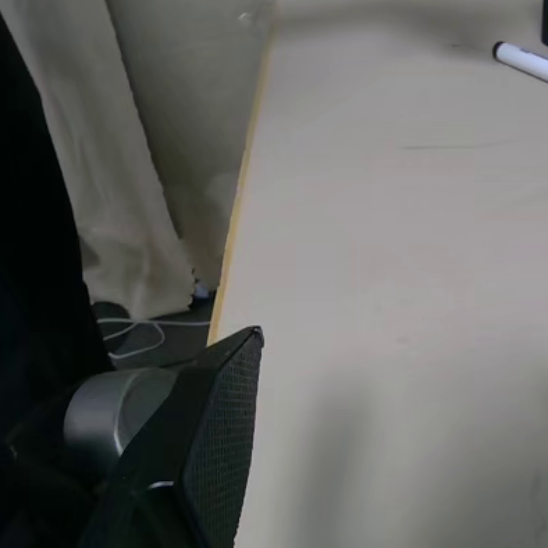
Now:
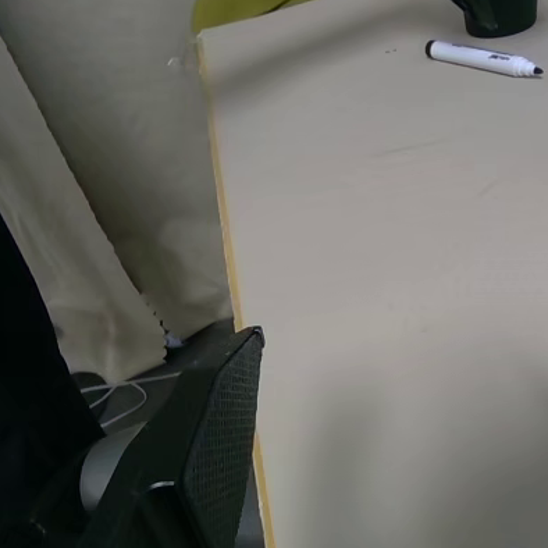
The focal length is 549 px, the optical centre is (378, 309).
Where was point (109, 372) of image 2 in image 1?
[134, 307]
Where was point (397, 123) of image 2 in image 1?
[442, 120]
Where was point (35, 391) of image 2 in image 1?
[52, 312]
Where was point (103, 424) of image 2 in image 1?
[116, 357]
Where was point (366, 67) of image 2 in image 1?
[429, 57]
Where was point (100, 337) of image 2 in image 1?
[133, 272]
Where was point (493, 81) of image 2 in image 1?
out of view
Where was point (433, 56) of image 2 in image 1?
[498, 58]
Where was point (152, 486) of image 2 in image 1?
on the gripper
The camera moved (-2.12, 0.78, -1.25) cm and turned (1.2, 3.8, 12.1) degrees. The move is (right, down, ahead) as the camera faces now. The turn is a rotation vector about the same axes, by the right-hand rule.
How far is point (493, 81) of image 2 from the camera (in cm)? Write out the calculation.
In image 1: out of view, so can't triangulate
Depth by eye ≈ 41.5 cm
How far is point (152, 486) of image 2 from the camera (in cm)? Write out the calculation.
In image 1: it moves with the camera, so can't triangulate
Depth by eye ≈ 7.9 cm
